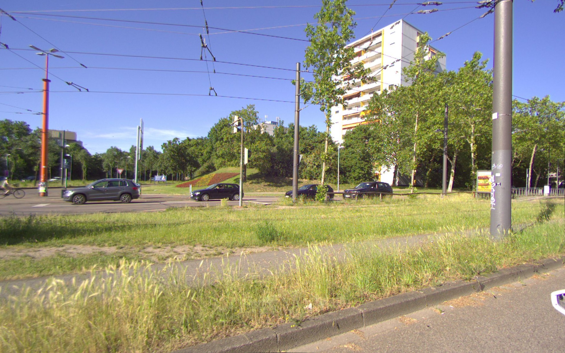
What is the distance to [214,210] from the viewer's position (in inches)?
479

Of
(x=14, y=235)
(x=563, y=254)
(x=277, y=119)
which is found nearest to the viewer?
(x=563, y=254)

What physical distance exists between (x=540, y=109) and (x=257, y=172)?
37180mm

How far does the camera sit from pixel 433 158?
65970mm

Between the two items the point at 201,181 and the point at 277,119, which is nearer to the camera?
the point at 201,181

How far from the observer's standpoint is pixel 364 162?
51.2m

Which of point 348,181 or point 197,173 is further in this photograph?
point 197,173

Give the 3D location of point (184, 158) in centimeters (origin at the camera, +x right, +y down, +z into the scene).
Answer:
(-1933, -381, 5591)

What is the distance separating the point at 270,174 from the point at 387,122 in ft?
88.3

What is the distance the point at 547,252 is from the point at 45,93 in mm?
34816

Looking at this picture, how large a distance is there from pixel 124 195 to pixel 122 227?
13.9 m

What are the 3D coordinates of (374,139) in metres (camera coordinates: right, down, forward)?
(15.69, -6.55, 50.45)

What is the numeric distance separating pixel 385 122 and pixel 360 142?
5.20m

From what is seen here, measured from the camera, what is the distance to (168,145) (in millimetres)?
53616

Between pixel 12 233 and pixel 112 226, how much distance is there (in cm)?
203

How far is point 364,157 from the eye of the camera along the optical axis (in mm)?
52031

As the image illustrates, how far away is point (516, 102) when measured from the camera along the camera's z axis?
1403 inches

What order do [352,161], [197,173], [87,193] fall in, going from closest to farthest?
1. [87,193]
2. [352,161]
3. [197,173]

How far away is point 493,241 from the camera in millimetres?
5393

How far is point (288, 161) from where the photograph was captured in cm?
4838

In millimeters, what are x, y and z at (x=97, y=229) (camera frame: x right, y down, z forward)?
(-4804, 1242, 7429)

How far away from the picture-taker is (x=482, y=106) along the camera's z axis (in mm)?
28108

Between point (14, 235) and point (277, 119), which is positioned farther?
point (277, 119)
